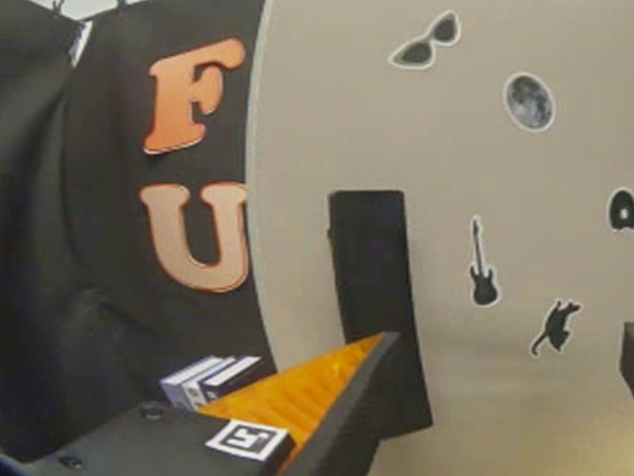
The estimated depth of the spot at pixel x=245, y=77 from the camera is 38 inches.
The spot at pixel x=212, y=393 has a depth from the camera of 25 inches.
The spot at pixel x=284, y=443 appears at a camera distance of 4 inches.
The photo places the spot at pixel x=265, y=429 at a depth of 4 inches.
The spot at pixel x=245, y=77 lies at a distance from the spot at pixel x=347, y=442 of about 38 inches.
The distance from the camera to the spot at pixel x=267, y=442 is 3 inches.
Relative to the camera, the spot at pixel x=347, y=442 sits at a depth of 4 inches.
distance from the spot at pixel x=284, y=443 to the spot at pixel x=212, y=393 is roughly 24 inches
